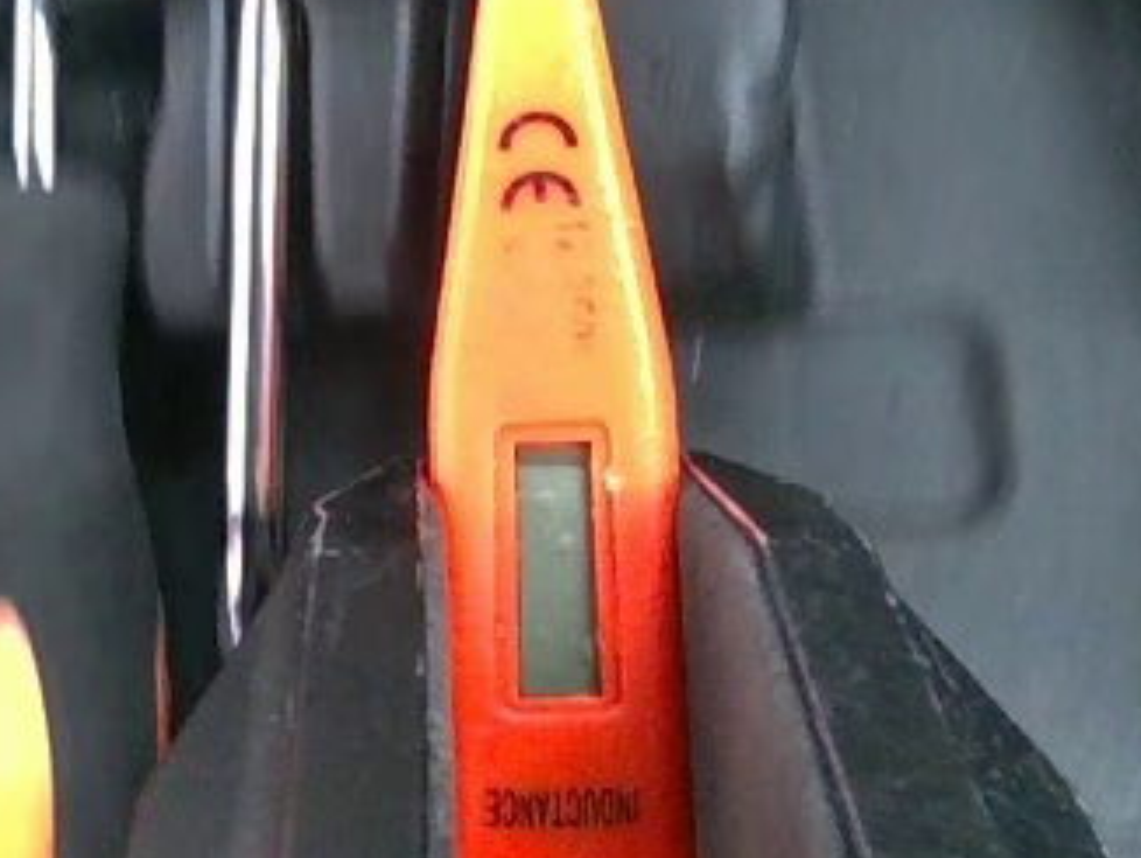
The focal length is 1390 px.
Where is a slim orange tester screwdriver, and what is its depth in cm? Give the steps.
Pixel: (551, 464)
Opposite edges: (431, 448), (679, 442)
Span in the image = sqrt((679 - 431)**2 + (448 - 442)**2) = 248 px
Physical span ~ 1.6 cm
Depth = focal length * physical span / span in the image = 1390 * 1.6 / 248 = 9.0 cm
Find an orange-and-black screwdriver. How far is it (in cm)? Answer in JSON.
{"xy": [1, 740], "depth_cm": 10.7}
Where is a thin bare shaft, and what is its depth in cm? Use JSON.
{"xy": [257, 113], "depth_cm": 12.2}
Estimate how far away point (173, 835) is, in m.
0.063
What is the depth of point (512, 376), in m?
0.092
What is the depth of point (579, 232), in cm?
9.4
